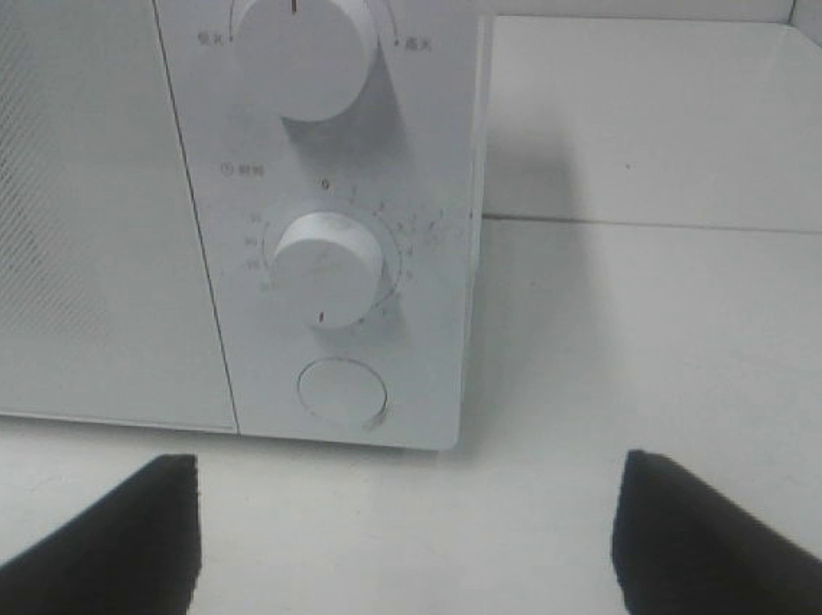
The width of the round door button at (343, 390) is 0.04 m.
